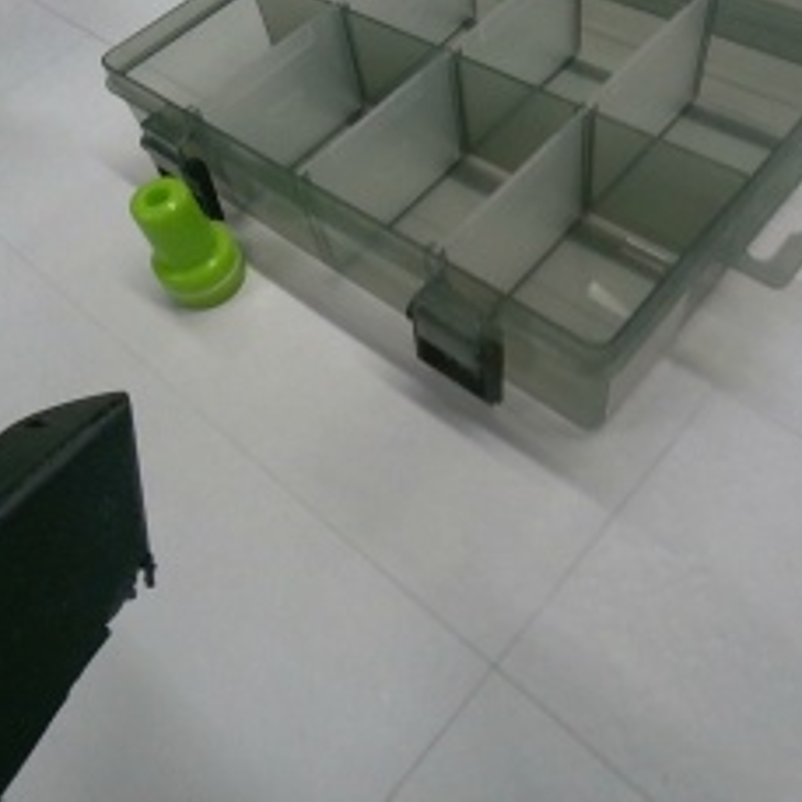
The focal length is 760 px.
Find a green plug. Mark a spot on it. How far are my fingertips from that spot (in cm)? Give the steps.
Where the fingertips would meet: pixel (503, 425), depth ≈ 11.2 cm
Green plug: pixel (194, 250), depth ≈ 22.5 cm
Forward = object depth - fingertip depth = 22.5 - 11.2 = 11.3 cm
Right of the fingertips ≈ -8.3 cm
Down from the fingertips ≈ -4.5 cm
Total distance = √(forward² + right² + down²) = √(11.3² + (-8.3)² + (-4.5)²) = 14.7 cm
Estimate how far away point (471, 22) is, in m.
0.297
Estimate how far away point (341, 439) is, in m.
0.209
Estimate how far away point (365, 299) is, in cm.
23.4
